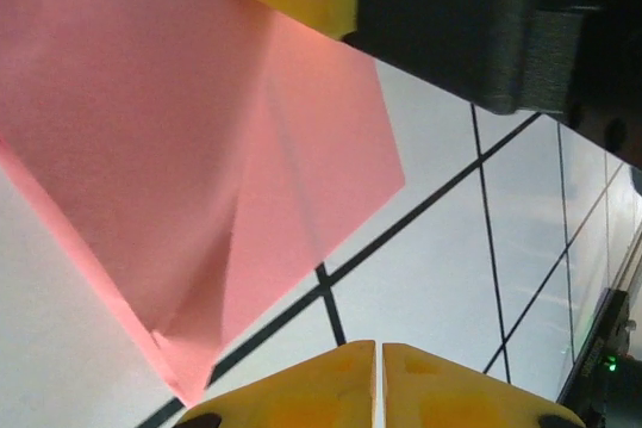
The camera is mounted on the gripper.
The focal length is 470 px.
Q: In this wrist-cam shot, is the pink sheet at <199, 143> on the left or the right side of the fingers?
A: Relative to the gripper, the pink sheet at <199, 143> is on the left.
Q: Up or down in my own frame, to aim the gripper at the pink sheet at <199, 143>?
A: For pointing at the pink sheet at <199, 143>, the required vertical shift in gripper coordinates is up.
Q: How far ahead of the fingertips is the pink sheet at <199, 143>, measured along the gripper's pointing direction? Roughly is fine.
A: In the pointing direction, the distance still to close between the jaws and the pink sheet at <199, 143> is 3 cm.
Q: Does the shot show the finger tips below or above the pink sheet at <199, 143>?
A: The finger tips appear below the pink sheet at <199, 143> in the shot.
